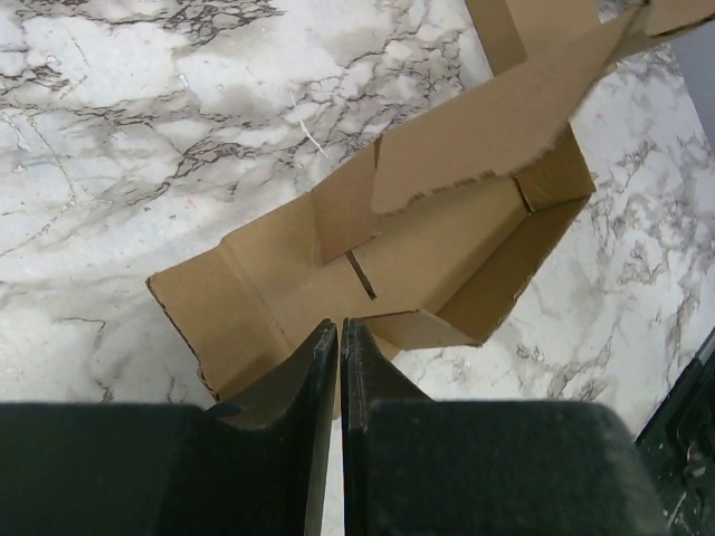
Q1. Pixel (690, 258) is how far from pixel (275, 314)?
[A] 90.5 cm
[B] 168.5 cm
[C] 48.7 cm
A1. [C]

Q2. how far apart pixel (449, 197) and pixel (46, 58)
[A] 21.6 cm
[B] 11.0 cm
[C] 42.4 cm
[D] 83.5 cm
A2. [A]

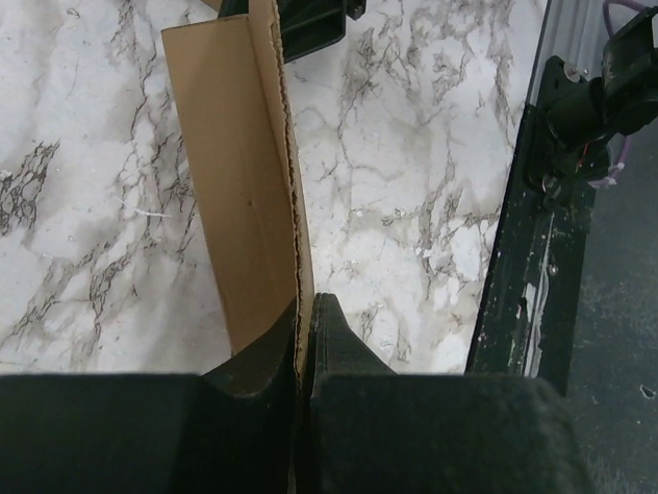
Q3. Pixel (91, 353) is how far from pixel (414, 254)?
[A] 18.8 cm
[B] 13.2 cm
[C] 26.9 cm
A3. [C]

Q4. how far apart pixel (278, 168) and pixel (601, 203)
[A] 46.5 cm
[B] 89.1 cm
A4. [A]

